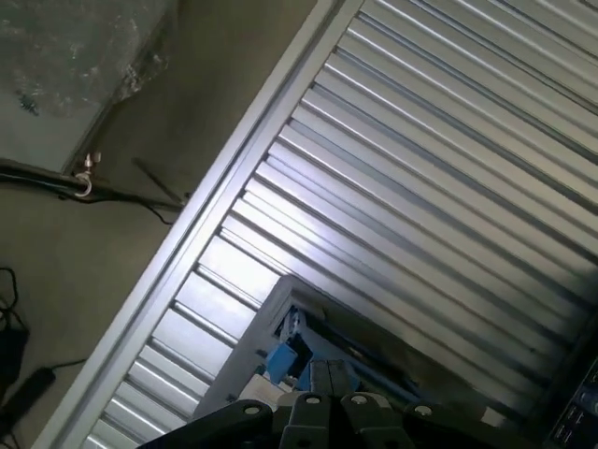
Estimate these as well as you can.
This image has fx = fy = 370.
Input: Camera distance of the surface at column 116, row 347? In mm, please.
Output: 336 millimeters.
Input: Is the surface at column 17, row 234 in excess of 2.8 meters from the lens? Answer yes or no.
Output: No.
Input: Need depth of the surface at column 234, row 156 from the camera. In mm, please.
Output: 341 millimeters.
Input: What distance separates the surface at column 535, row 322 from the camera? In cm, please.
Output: 32.7 centimeters.
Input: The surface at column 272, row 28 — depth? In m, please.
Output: 1.191 meters.
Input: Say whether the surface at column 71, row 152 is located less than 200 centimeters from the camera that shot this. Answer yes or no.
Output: Yes.
